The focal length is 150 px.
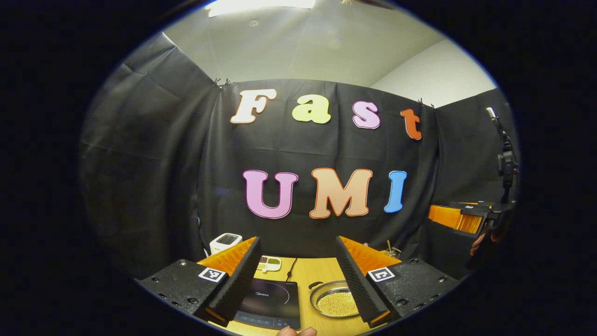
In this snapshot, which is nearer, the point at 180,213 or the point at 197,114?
the point at 180,213

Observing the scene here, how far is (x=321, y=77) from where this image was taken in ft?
4.440

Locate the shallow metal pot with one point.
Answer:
(335, 299)

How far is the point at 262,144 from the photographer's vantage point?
769 millimetres

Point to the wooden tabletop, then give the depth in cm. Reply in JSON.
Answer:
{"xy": [305, 273], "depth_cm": 58.2}

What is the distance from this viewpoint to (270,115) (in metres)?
0.781

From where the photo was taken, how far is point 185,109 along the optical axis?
0.598 m

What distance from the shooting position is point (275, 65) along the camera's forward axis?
1.330 m

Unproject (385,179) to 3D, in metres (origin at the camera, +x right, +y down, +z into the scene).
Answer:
(0.477, 0.051, 0.730)

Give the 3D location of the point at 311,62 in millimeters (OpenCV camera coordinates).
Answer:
(147, -1455, 1298)

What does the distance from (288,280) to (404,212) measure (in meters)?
0.752

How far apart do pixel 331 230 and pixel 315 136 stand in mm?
584

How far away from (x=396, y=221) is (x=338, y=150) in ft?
1.945

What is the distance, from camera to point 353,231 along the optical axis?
28.87 inches

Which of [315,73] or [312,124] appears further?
[315,73]

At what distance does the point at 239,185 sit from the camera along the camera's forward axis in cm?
75.6

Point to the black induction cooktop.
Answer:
[270, 301]

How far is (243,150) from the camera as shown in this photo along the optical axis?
769 mm

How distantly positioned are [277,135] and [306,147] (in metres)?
0.169

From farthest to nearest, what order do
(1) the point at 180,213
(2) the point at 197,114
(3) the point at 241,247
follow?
(2) the point at 197,114
(1) the point at 180,213
(3) the point at 241,247
